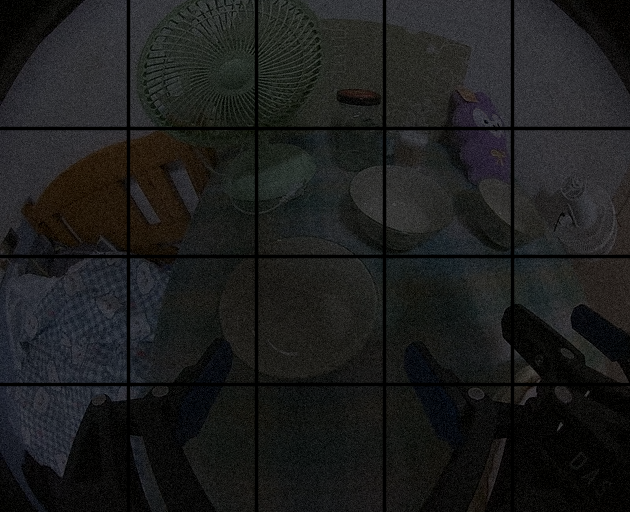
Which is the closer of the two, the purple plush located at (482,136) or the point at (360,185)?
The point at (360,185).
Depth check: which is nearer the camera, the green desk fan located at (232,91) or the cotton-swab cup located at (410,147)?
The green desk fan.
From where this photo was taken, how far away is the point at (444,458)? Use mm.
Approximately 160mm.
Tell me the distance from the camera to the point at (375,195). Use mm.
Approximately 293mm.
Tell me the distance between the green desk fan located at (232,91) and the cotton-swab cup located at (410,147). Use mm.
Approximately 303mm.
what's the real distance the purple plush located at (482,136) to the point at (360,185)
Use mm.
Approximately 317mm.
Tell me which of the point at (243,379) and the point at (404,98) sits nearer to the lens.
The point at (243,379).
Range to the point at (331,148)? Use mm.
Approximately 449mm.
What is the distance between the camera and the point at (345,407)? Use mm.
Approximately 200mm.
